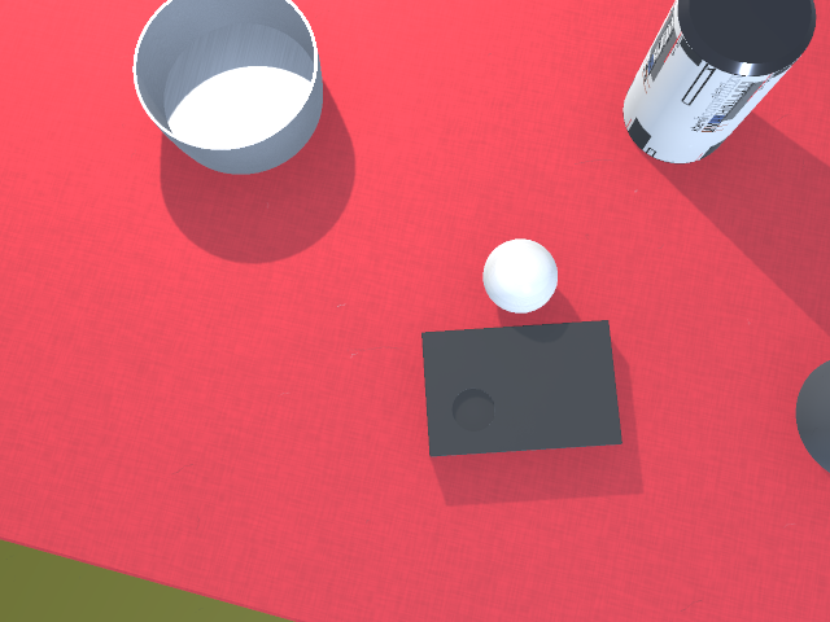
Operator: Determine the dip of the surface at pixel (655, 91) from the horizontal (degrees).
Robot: About 90 degrees.
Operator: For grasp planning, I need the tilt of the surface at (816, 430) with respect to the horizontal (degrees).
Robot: About 90 degrees.
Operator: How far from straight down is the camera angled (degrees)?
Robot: About 11 degrees.
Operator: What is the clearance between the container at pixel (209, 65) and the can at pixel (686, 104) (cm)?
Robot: About 18.5 cm.
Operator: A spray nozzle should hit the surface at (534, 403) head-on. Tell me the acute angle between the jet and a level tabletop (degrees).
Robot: About 90 degrees.
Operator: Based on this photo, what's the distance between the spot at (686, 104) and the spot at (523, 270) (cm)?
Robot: About 12.2 cm.
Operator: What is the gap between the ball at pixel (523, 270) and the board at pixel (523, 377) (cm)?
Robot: About 0.7 cm.
